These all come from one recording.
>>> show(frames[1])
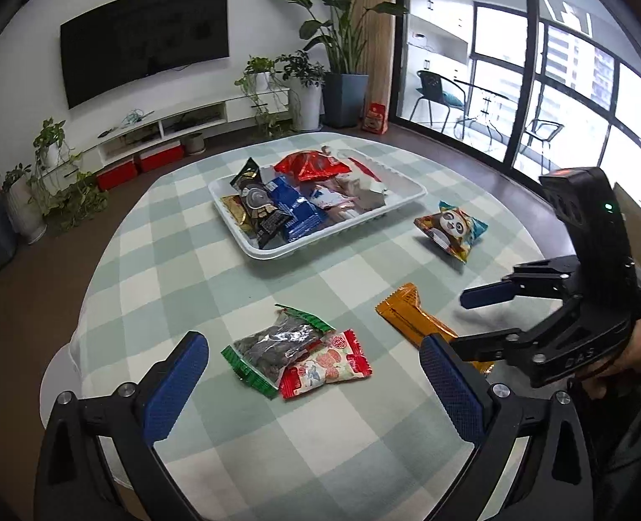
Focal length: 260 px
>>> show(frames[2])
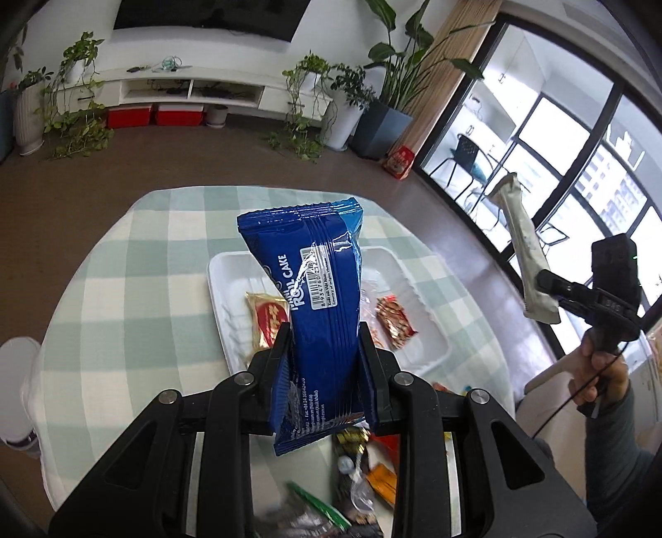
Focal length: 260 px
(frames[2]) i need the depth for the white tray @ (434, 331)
33.8 centimeters, roughly.
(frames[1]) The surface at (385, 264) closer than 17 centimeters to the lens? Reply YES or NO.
NO
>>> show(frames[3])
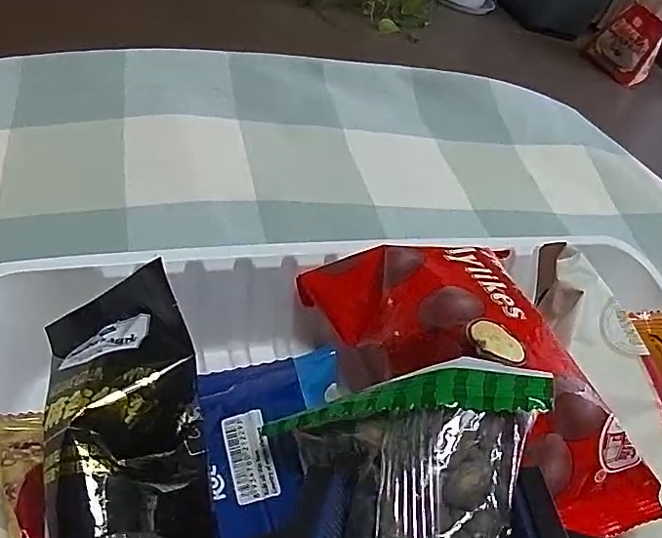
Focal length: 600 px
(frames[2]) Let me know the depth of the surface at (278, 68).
The camera is 151.9 centimeters from the surface at (278, 68).
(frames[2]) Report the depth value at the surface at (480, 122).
Estimated at 233.8 centimeters.
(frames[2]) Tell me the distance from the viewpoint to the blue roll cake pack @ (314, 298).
It's 10.4 centimeters away.
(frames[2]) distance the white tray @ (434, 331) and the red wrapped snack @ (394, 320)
Looks like 6.9 centimeters.
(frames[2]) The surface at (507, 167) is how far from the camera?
270.7 centimeters, roughly.
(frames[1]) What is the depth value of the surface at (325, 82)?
Maybe 188.4 centimeters.
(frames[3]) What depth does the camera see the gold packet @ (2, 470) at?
13.2 centimeters, roughly.
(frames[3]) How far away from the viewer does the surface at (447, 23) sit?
It's 176.2 centimeters away.
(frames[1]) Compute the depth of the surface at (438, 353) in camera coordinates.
Roughly 9.3 centimeters.
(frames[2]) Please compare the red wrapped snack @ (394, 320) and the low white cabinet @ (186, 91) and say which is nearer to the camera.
That's the red wrapped snack.
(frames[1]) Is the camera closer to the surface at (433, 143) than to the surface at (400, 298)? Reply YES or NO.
NO
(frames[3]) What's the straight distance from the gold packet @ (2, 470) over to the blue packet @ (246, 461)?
The distance is about 6.5 centimeters.
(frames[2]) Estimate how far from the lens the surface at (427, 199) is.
The surface at (427, 199) sits about 218.9 centimeters away.
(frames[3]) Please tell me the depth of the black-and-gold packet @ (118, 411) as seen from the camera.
Approximately 12.5 centimeters.
